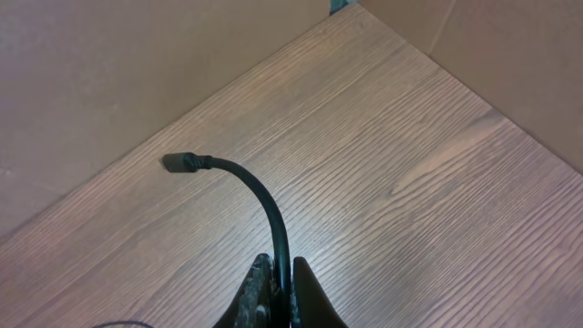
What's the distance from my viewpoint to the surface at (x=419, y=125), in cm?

I'd say 53.8 centimetres.

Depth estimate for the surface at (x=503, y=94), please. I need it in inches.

I'd say 20.0 inches.

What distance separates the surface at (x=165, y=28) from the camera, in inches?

Its depth is about 17.6 inches.

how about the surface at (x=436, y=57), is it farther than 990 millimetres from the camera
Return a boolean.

False

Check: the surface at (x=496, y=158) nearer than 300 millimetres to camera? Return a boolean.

False

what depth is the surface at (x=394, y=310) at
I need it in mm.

Looks like 435 millimetres.

